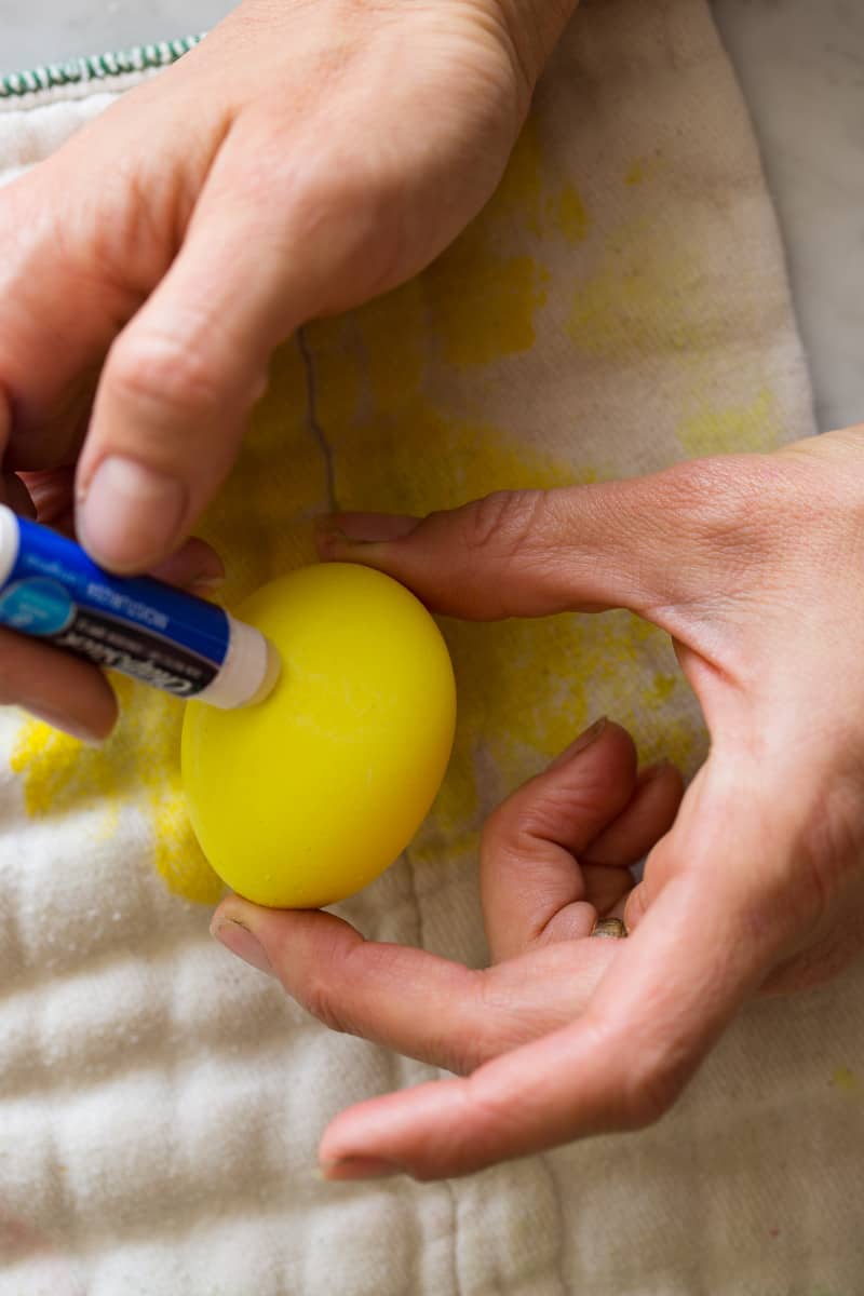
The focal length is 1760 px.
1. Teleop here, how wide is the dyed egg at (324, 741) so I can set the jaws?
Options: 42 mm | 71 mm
42 mm
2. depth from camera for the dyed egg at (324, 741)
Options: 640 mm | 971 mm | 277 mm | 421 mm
277 mm
